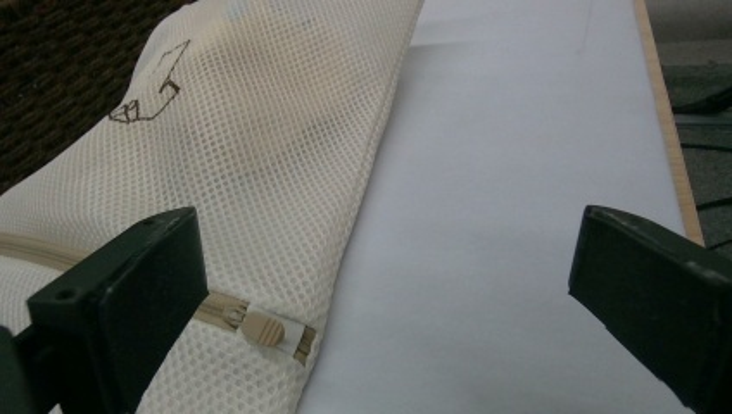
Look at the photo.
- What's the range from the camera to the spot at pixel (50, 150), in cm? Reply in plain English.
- The distance between the lens and the spot at pixel (50, 150) is 33.9 cm.
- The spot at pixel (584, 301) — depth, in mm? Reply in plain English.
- The distance between the lens and the spot at pixel (584, 301) is 88 mm.
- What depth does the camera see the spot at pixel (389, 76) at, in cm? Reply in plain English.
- The spot at pixel (389, 76) lies at roughly 24.9 cm from the camera.
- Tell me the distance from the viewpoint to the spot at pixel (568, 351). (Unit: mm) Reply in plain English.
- The estimated depth of the spot at pixel (568, 351) from the camera is 135 mm.
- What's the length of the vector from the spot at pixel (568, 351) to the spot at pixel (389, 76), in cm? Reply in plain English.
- The estimated distance from the spot at pixel (389, 76) to the spot at pixel (568, 351) is 18.9 cm.
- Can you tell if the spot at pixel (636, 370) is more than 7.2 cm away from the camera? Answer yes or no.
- Yes.
